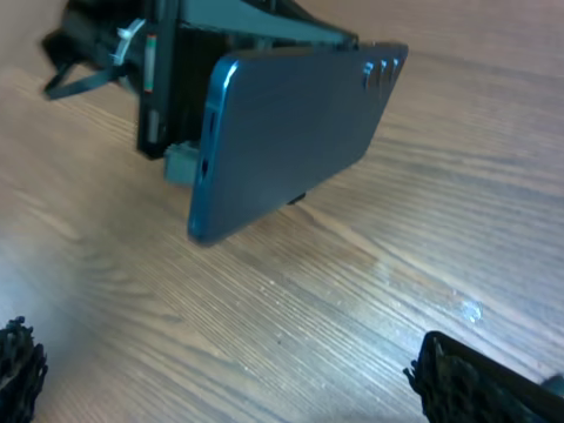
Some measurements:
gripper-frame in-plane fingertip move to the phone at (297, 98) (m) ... right by 0.024; up by 0.049
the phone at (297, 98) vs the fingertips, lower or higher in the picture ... higher
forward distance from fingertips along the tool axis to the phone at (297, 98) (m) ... 0.084
